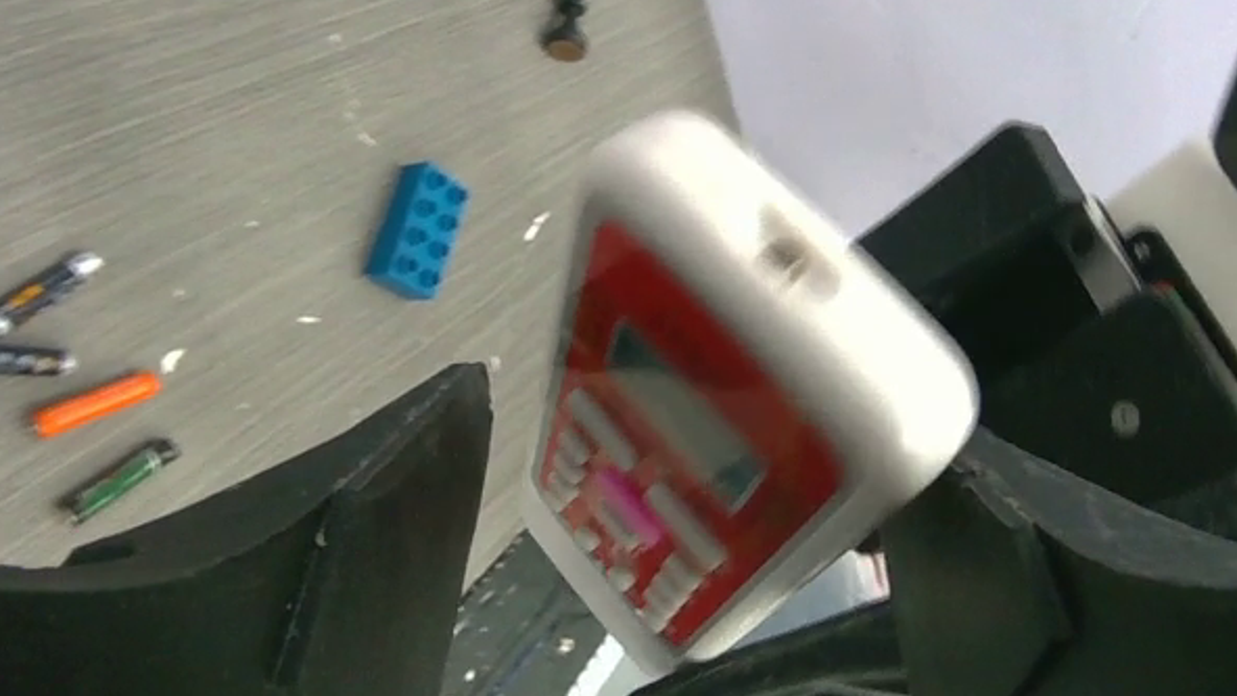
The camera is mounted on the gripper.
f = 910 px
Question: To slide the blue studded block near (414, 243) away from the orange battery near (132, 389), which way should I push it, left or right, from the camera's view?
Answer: Right

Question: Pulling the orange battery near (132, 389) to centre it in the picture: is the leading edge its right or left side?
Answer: Right

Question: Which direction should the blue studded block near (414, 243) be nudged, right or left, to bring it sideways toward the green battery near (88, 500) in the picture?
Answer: Left

